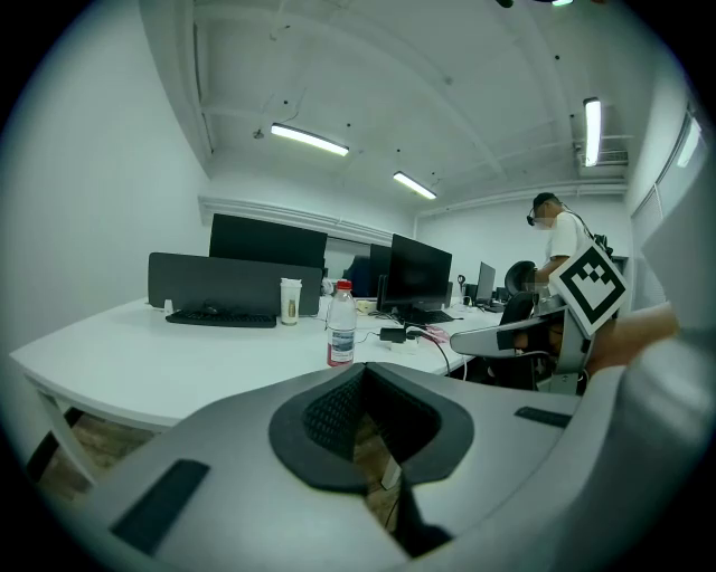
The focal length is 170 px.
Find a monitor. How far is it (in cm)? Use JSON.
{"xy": [265, 239], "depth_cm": 77.2}
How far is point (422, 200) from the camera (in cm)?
408.5
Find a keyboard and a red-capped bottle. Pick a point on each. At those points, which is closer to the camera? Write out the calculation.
Keyboard: at (222, 321), depth ≈ 52.2 cm
Red-capped bottle: at (340, 327), depth ≈ 34.2 cm
Depths: 34.2 < 52.2
Closer to the camera: red-capped bottle
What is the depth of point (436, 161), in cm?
263.6
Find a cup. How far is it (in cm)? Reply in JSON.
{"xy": [290, 302], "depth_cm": 64.2}
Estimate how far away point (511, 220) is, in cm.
249.9
